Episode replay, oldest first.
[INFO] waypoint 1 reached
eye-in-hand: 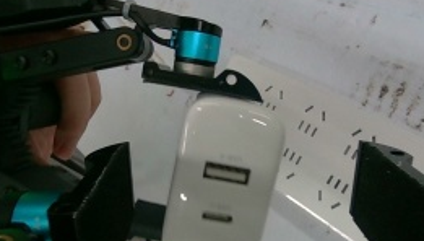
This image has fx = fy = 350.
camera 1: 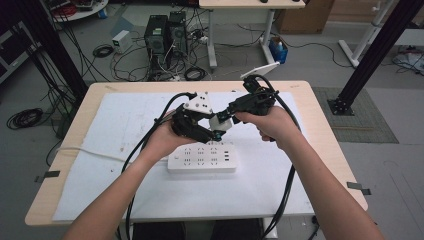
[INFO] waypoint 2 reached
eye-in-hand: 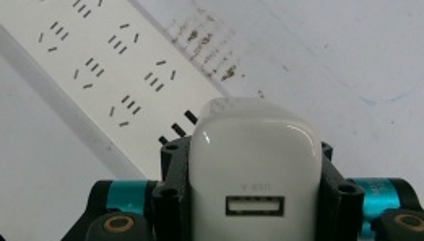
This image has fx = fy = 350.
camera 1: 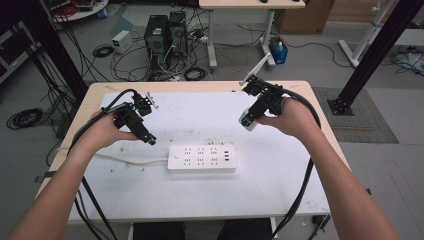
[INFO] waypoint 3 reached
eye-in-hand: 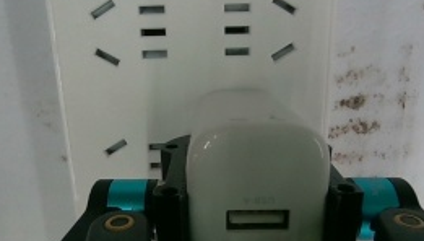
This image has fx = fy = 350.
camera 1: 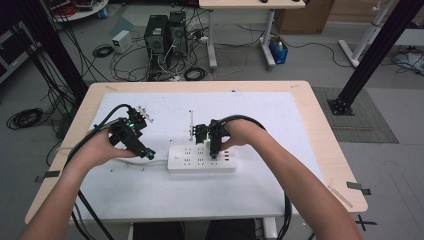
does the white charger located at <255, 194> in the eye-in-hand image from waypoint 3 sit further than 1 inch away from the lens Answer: yes
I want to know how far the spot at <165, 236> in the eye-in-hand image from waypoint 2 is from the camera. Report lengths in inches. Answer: It's about 3.1 inches away.
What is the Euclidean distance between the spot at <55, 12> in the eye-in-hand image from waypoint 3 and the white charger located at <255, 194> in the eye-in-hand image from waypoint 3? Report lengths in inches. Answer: roughly 3.1 inches
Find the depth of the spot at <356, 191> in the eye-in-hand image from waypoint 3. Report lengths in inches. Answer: I'd estimate 3.0 inches.
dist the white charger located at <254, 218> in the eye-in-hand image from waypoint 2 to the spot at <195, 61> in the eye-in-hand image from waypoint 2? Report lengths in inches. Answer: Close to 9.2 inches.
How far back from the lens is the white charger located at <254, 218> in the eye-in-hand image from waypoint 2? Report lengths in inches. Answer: It's about 3.4 inches away.
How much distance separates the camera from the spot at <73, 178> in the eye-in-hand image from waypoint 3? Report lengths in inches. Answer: Its depth is about 4.5 inches.
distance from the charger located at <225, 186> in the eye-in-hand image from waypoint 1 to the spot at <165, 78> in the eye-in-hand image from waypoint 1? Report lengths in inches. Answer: About 1.3 inches, straight-line.
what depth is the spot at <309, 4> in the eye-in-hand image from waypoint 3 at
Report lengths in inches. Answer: It's about 4.3 inches away.
